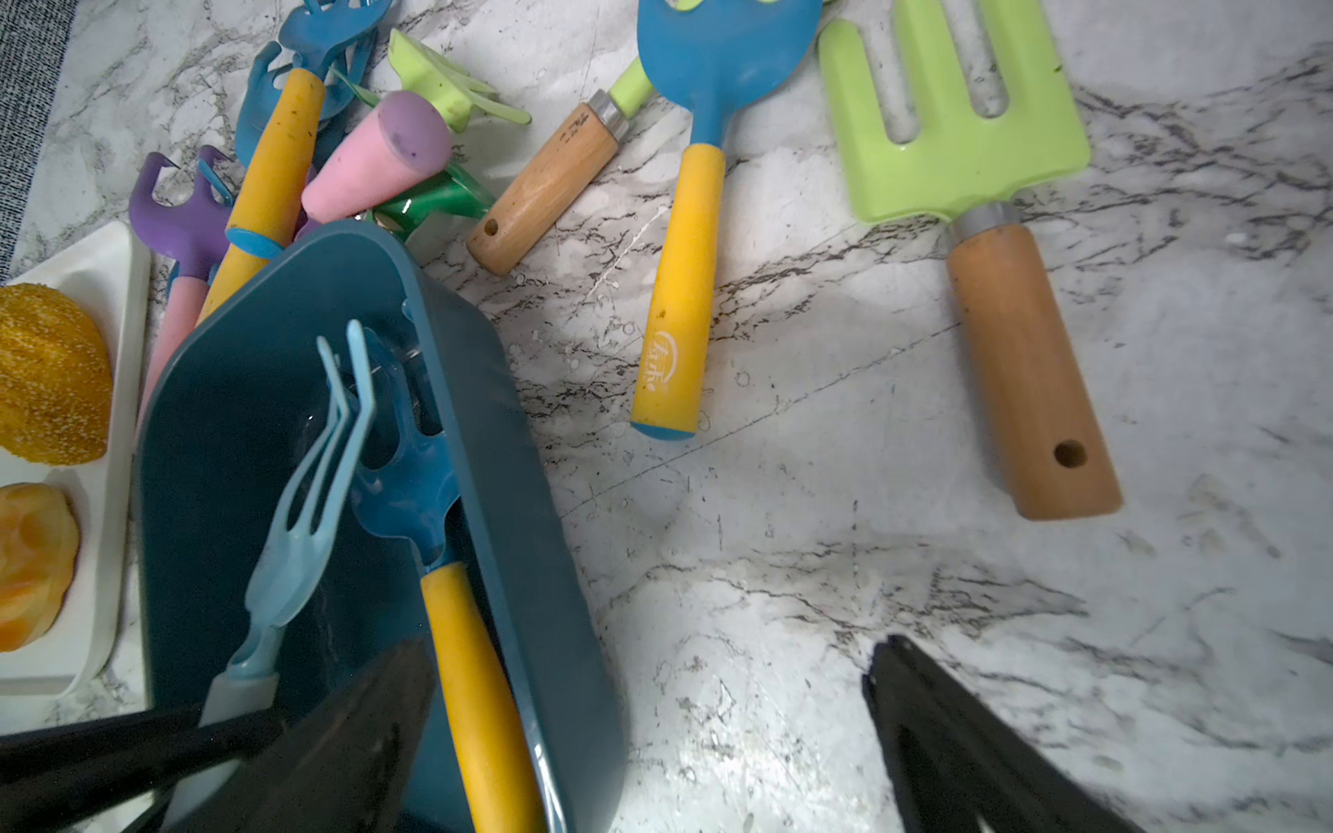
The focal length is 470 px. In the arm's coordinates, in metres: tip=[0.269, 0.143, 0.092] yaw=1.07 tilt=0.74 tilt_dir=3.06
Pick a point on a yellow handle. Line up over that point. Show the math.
Yellow handle: at (668, 391)
Where the gripper would land: (729, 598)
Error right in the image ≈ -0.016 m
Error up in the image ≈ 0.068 m
Image right, in the arm's axes = (cos(yaw), sin(yaw)) = (cos(1.07), sin(1.07)) = (0.480, 0.877)
Image up, in the arm's axes = (-sin(yaw), cos(yaw)) = (-0.877, 0.480)
Move = error right × image right + error up × image up = -0.016 × (0.480, 0.877) + 0.068 × (-0.877, 0.480) = (-0.067, 0.019) m
Target = tip + move = (0.269, 0.143) + (-0.067, 0.019) = (0.202, 0.162) m
Length of the move = √((-0.067)² + 0.019²) = 0.070 m
Already lined up (within 0.02 m)? 0.070 ≥ 0.02, so no
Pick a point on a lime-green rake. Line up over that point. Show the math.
Lime-green rake: at (955, 175)
Where the gripper would land: (729, 598)
Error right in the image ≈ 0.083 m
Error up in the image ≈ 0.136 m
Image right, in the arm's axes = (cos(yaw), sin(yaw)) = (cos(1.07), sin(1.07)) = (0.480, 0.877)
Image up, in the arm's axes = (-sin(yaw), cos(yaw)) = (-0.877, 0.480)
Move = error right × image right + error up × image up = 0.083 × (0.480, 0.877) + 0.136 × (-0.877, 0.480) = (-0.079, 0.138) m
Target = tip + move = (0.269, 0.143) + (-0.079, 0.138) = (0.190, 0.281) m
Length of the move = √((-0.079)² + 0.138²) = 0.159 m
Already lined up (within 0.02 m)? 0.159 ≥ 0.02, so no
